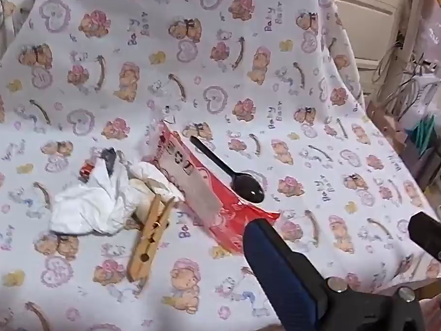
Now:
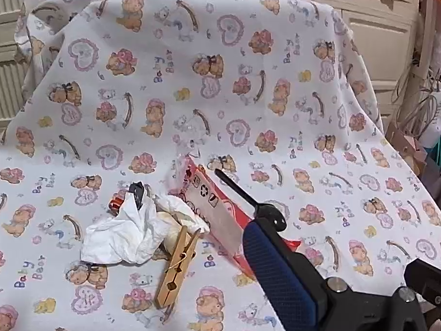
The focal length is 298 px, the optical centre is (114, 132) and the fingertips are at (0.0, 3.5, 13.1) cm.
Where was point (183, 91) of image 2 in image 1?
[159, 54]
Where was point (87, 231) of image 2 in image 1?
[57, 199]
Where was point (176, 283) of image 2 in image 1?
[149, 254]
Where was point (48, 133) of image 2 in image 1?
[18, 98]
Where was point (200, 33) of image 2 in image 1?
out of view
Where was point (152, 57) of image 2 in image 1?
[127, 19]
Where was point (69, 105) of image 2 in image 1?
[39, 68]
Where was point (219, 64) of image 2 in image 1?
[197, 28]
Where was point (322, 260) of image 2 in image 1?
[301, 234]
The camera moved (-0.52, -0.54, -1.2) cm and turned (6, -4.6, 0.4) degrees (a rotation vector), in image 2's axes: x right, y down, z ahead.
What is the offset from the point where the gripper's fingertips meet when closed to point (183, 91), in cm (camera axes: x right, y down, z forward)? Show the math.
Match in image 1: (159, 54)
Lens distortion: small
Without the rotation = (159, 54) rotated by (-6, 4.6, -0.4) degrees = (182, 85)
Parallax in y = 85 − 91 = -6 px, too small to triangulate
Depth by eye ≈ 34.0 cm
Right of the camera ≈ 8.1 cm
Down from the camera ≈ -4.8 cm
Offset = (right, down, depth) − fingertips = (8.1, -4.8, 34.0) − (0.0, 3.5, 13.1) = (8.1, -8.3, 20.9) cm
Is that point where the fingertips would close? no
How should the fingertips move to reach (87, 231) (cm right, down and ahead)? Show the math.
Match in image 1: (57, 199)
Lens distortion: small
Without the rotation = (57, 199) rotated by (-6, 4.6, -0.4) degrees = (81, 232)
Parallax in x = 81 − 87 = -6 px, too small to triangulate
Depth by eye ≈ 25.0 cm
Right of the camera ≈ -2.4 cm
Down from the camera ≈ 8.7 cm
Offset = (right, down, depth) − fingertips = (-2.4, 8.7, 25.0) − (0.0, 3.5, 13.1) = (-2.4, 5.2, 11.9) cm
Is that point where the fingertips would close? no
